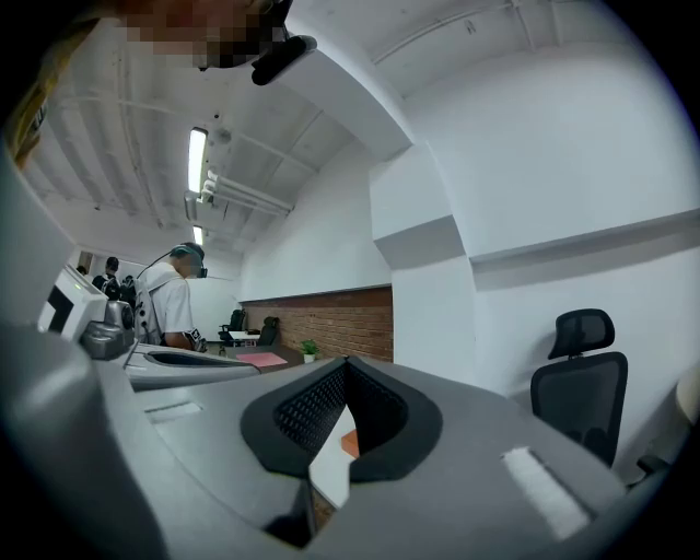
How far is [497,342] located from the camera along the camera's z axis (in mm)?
611

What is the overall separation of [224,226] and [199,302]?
253.8cm

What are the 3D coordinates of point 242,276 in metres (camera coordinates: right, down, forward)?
(-3.450, 0.010, 4.770)

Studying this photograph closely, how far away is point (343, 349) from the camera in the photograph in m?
1.356

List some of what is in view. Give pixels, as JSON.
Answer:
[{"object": "orange box", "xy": [346, 443]}]

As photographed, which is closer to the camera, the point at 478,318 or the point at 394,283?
the point at 478,318

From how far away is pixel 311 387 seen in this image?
68mm

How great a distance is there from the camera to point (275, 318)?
95.43 inches

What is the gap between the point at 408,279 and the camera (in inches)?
32.85

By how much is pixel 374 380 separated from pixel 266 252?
11.137 ft

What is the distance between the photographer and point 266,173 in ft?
7.020

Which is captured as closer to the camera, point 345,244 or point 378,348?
point 378,348

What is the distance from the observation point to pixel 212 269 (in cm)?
429.4

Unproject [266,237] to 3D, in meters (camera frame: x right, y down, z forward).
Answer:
(-1.741, -0.797, 3.199)

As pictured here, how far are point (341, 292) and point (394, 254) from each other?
30.21 inches

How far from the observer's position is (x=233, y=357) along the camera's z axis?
1326mm

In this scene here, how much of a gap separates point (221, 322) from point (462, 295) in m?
5.938

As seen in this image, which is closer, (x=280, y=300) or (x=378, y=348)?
(x=378, y=348)
